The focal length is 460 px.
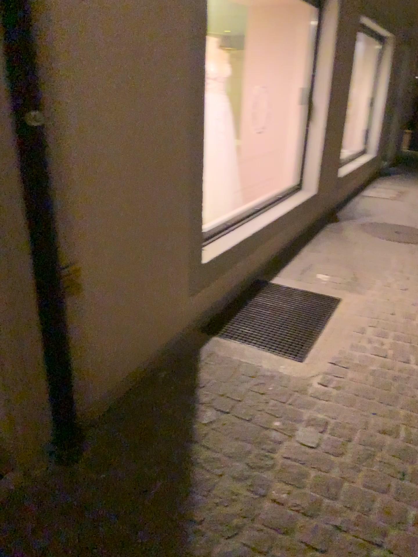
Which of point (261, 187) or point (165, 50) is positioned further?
point (261, 187)

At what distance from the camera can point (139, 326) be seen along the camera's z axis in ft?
7.46

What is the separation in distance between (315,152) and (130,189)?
315 cm

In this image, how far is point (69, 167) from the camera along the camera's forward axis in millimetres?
1637

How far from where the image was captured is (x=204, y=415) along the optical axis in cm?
204

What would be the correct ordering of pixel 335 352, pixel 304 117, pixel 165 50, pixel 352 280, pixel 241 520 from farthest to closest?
pixel 304 117 → pixel 352 280 → pixel 335 352 → pixel 165 50 → pixel 241 520

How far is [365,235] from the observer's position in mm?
4605

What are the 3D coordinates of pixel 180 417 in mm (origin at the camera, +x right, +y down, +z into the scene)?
(-120, 637, 2020)

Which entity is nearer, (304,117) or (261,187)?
(261,187)

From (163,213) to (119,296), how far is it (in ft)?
1.60

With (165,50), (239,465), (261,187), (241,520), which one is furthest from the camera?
(261,187)

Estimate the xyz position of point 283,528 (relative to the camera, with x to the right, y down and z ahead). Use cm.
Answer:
(25, 85, 153)

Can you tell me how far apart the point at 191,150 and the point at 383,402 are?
5.13ft

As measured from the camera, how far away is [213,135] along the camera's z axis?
450 centimetres

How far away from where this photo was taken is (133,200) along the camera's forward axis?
2.03m

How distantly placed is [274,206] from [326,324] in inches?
60.9

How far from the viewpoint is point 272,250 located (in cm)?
391

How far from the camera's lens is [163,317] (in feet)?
8.17

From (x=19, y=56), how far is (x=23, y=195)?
1.22ft

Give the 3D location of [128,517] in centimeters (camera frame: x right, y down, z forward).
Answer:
(-27, 82, 154)

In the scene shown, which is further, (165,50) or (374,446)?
(165,50)

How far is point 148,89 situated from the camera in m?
1.97

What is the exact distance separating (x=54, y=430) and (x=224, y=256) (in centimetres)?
172
